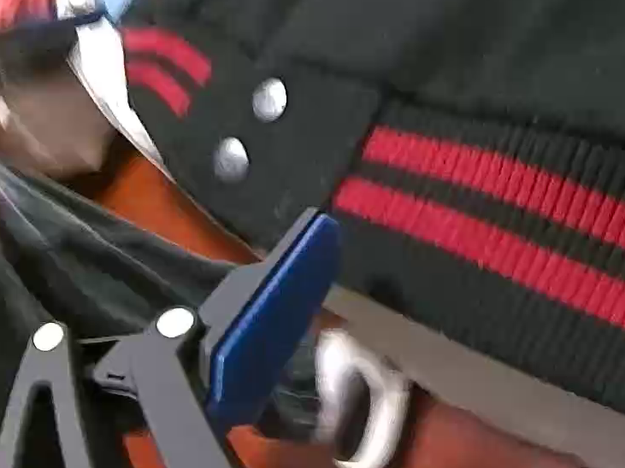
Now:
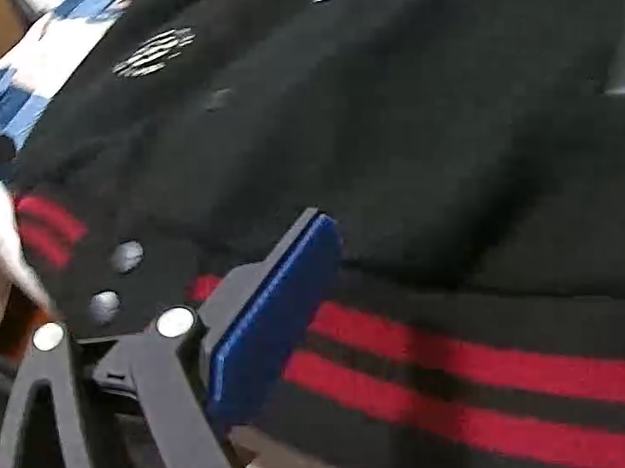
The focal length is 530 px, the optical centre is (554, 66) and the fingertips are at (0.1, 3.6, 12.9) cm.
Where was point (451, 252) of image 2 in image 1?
out of view
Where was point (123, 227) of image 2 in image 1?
[266, 70]
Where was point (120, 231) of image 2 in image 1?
[260, 73]
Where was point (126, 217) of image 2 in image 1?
[271, 58]
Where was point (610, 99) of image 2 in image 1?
out of view
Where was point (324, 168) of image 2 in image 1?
[553, 9]
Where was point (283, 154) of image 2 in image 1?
out of view
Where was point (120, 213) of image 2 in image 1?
[262, 54]
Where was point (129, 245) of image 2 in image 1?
[271, 90]
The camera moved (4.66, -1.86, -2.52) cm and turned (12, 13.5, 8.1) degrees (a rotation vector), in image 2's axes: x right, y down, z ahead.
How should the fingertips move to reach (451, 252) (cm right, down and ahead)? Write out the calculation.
Match in image 1: out of view, so can't triangulate
Depth ≈ 13.9 cm
Right of the camera ≈ -2.9 cm
Down from the camera ≈ 5.2 cm
Offset = (right, down, depth) - fingertips = (-2.9, 5.2, 13.9) - (0.1, 3.6, 12.9) = (-3.0, 1.6, 1.0) cm
Between the fingers? maybe
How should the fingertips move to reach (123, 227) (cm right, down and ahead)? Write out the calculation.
Match in image 1: (266, 70)
Lens distortion: too large to triangulate
Depth ≈ 15.8 cm
Right of the camera ≈ -18.0 cm
Down from the camera ≈ 6.7 cm
Offset = (right, down, depth) - fingertips = (-18.0, 6.7, 15.8) - (0.1, 3.6, 12.9) = (-18.1, 3.1, 2.9) cm
Between the fingers? no
